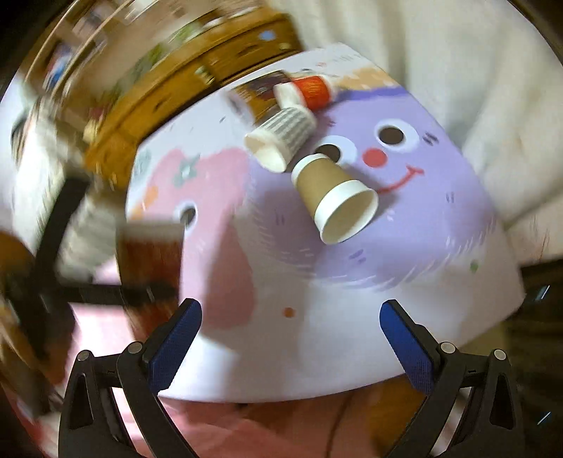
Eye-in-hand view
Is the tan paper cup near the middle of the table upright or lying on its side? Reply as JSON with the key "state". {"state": "lying on its side"}
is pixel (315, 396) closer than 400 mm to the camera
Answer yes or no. Yes.
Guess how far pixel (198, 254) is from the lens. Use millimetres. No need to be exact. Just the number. 359
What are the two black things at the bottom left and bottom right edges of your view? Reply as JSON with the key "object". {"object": "gripper fingers"}
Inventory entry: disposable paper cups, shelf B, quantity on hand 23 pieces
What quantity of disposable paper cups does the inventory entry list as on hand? The entry lists 23 pieces on hand.
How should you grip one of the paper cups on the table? Close your fingers gently around its sides so that the thin wall isn't crushed.
